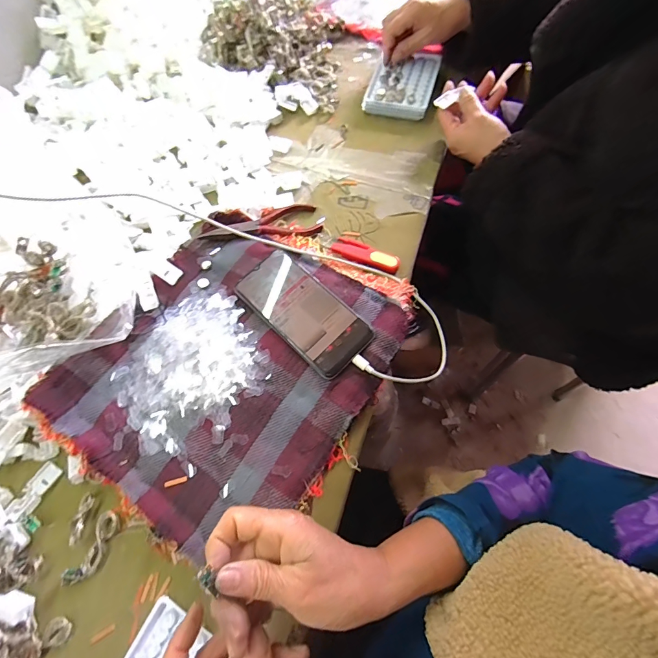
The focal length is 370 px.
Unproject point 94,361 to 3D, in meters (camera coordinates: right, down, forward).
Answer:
(-0.254, 0.036, 0.406)

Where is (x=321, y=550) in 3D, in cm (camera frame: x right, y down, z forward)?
(-0.5, 14.6, 24.6)

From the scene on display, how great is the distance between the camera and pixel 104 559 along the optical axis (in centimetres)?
34.8

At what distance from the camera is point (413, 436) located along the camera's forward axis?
108.6 cm

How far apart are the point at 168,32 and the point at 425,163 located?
48.3 centimetres

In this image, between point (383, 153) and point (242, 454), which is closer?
point (242, 454)

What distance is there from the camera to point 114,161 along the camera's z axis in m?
0.54

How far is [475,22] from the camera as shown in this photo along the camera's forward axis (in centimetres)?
53.7

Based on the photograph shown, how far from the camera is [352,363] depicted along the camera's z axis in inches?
15.33

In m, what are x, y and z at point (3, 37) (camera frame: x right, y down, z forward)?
(-0.477, -0.427, 0.547)

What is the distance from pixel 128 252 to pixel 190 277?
9.9 cm

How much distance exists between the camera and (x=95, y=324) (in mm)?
429

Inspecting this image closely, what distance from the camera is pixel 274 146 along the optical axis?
548 mm

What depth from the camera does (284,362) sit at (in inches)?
15.60

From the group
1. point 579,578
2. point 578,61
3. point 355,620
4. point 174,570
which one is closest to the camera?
point 579,578

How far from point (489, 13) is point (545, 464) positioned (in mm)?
602

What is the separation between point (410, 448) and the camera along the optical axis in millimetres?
1073

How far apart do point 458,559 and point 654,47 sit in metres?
0.48

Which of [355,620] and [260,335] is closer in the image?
[355,620]

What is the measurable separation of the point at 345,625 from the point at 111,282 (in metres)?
0.42

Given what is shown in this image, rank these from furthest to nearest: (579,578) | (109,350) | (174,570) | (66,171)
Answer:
(66,171), (109,350), (174,570), (579,578)

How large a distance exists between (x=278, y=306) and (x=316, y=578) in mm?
262

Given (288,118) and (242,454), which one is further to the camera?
(288,118)
